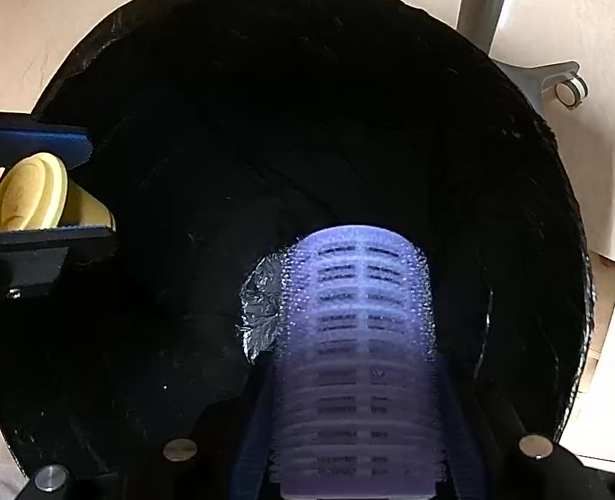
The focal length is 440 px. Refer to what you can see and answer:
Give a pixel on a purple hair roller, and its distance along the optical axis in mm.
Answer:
(361, 351), 100 mm

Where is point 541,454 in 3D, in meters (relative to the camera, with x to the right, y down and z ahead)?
(0.042, 0.038, 0.066)

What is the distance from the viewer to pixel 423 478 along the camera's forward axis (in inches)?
3.50

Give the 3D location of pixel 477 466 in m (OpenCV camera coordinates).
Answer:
(0.031, 0.041, 0.072)

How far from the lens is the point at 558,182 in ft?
0.428

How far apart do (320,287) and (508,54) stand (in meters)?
0.903

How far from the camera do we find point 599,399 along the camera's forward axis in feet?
2.189

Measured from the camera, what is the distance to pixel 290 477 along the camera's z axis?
92mm

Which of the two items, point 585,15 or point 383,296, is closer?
point 383,296

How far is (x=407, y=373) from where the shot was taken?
9.9cm

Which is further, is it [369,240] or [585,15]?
[585,15]

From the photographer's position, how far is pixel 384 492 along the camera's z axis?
0.291ft

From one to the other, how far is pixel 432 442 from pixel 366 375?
0.022 m

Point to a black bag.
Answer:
[149, 34]

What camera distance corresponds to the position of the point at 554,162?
131 millimetres

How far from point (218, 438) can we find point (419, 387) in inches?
1.86

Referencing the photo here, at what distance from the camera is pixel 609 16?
0.792m

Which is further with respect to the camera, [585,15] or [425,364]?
[585,15]
